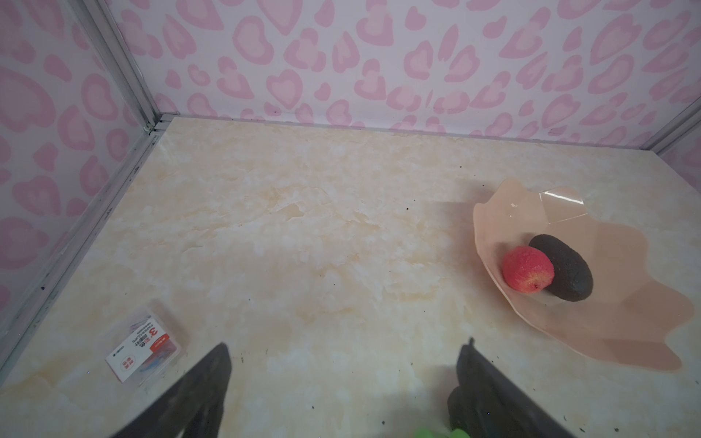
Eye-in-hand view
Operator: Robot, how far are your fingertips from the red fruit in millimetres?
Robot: 320 mm from the fingertips.
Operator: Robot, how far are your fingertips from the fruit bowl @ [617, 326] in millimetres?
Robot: 403 mm from the fingertips.
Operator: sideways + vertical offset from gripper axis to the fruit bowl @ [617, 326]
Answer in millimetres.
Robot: Move 340 mm to the right and 157 mm down.
